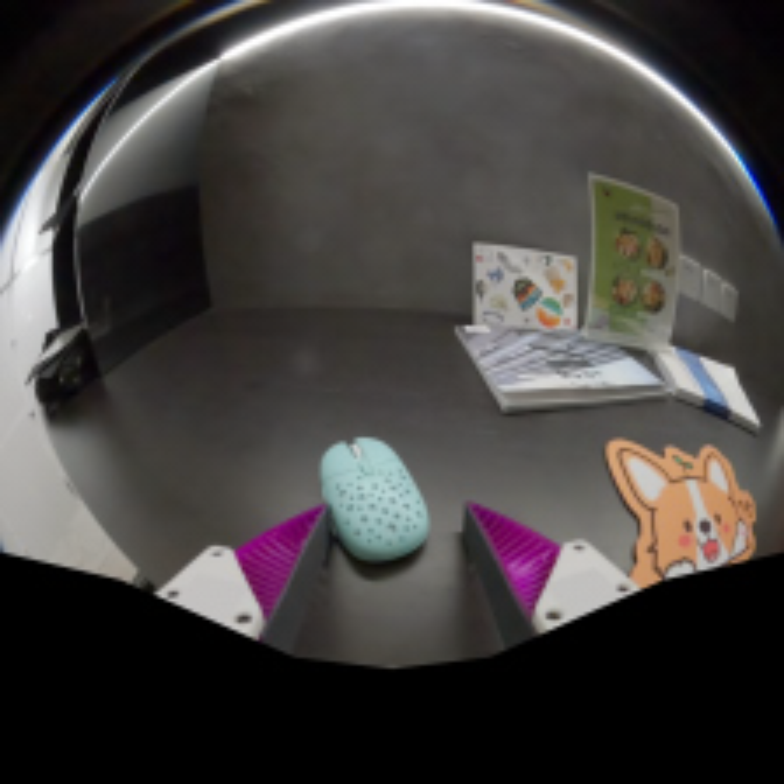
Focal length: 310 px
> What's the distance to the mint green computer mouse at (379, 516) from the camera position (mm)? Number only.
153
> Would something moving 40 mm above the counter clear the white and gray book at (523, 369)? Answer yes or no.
yes
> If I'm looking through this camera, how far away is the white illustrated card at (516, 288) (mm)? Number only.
490
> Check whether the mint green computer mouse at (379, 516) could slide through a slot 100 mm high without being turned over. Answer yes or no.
yes
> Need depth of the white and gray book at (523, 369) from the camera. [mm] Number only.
358
